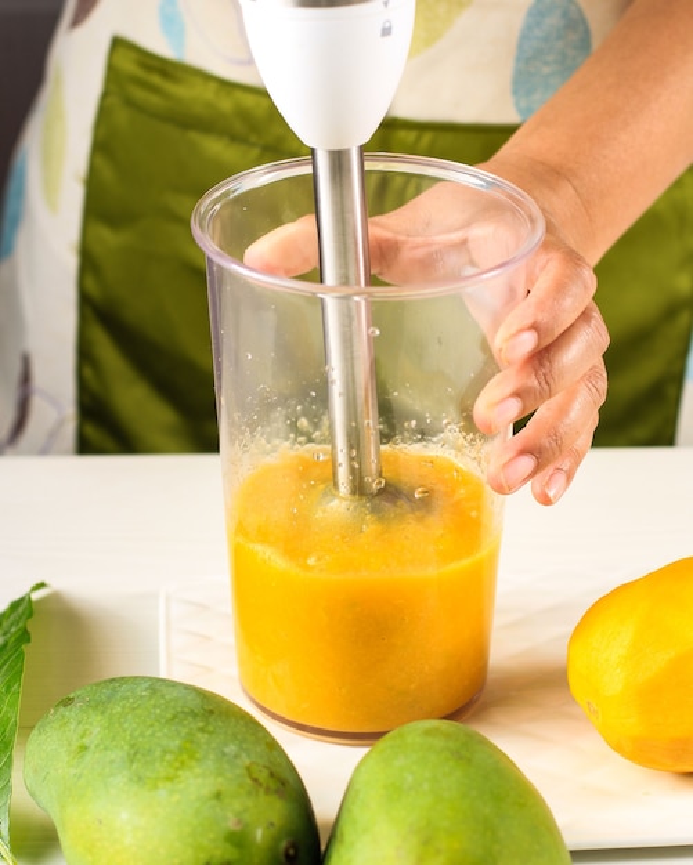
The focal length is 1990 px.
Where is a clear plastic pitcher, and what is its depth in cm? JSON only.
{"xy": [429, 507], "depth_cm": 58.3}
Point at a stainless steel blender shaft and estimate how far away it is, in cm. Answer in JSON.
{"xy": [349, 322], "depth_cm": 55.7}
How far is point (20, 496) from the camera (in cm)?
74.9
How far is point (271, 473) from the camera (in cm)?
59.9
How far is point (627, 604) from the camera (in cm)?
58.9
